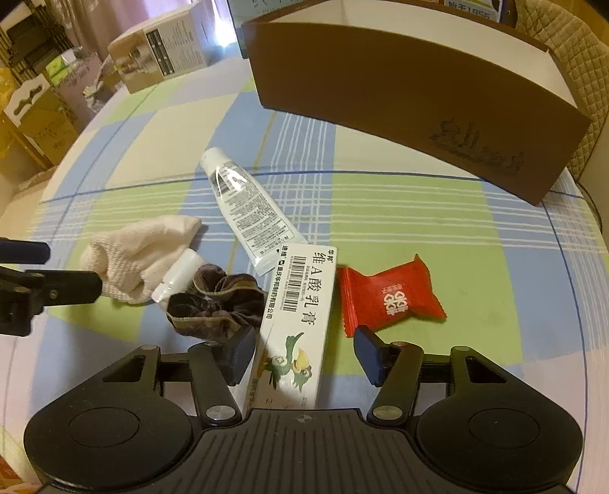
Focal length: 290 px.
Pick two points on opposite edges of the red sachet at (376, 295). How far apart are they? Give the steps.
Actual size ≈ 6.0 cm
Edges: (341, 302), (431, 285)
Size in the image = √((431 - 341)² + (302 - 285)²) = 92 px
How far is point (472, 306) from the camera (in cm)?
17.9
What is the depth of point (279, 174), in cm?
25.9
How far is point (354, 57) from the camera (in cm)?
20.1
